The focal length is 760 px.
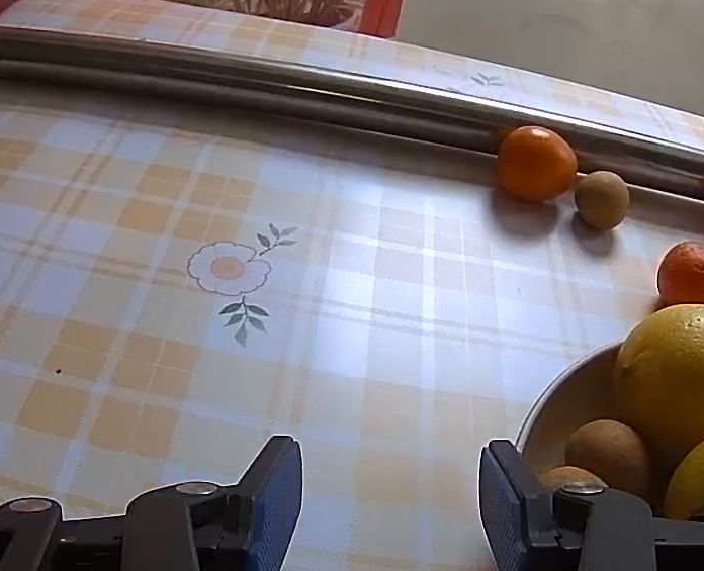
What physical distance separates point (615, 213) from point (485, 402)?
0.455 ft

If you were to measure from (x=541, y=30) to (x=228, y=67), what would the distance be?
119.5 cm

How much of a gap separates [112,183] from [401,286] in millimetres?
131

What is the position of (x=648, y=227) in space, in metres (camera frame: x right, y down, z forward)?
(0.149, -0.029, 0.360)

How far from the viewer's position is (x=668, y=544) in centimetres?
8.9

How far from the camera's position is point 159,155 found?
0.335 metres

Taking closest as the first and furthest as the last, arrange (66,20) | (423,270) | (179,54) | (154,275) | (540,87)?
(154,275)
(423,270)
(179,54)
(66,20)
(540,87)

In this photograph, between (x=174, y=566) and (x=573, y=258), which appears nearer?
(x=174, y=566)

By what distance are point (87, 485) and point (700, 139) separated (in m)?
0.434

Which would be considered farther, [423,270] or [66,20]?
[66,20]

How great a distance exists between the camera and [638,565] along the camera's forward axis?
0.078m

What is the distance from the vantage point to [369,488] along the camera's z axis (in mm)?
219

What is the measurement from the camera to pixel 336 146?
36.6cm

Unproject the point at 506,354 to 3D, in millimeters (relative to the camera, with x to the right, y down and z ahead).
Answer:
(56, 25, 274)

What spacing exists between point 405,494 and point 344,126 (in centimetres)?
21.4

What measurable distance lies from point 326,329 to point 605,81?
54.43 inches

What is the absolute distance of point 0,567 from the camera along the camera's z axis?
7.9 centimetres

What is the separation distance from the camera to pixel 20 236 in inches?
10.87

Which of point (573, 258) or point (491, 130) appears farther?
point (491, 130)

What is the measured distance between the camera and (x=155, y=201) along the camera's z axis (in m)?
0.307

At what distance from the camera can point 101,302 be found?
25.8cm

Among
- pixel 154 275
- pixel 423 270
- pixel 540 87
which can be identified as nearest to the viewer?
pixel 154 275

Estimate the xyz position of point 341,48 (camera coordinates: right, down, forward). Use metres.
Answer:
(-0.008, -0.151, 0.467)
